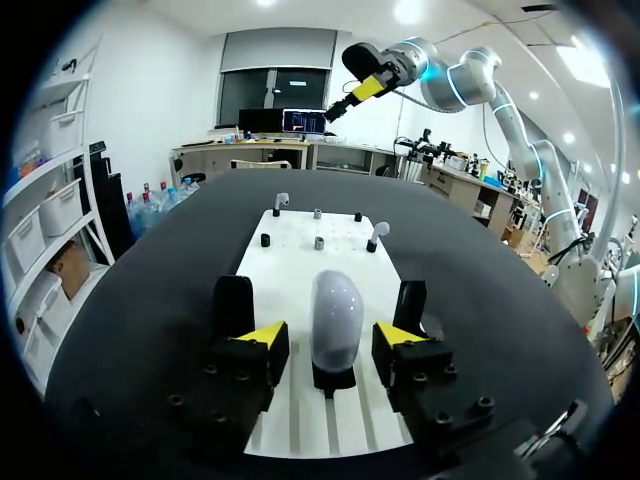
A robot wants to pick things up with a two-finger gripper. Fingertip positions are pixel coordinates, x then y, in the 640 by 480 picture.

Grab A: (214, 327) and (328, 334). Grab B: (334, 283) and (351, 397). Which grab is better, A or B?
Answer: B

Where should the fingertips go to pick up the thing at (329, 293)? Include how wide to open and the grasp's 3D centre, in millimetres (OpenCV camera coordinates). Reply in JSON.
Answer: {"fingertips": [[288, 339], [374, 333]], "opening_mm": 48, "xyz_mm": [2, 50, 105]}

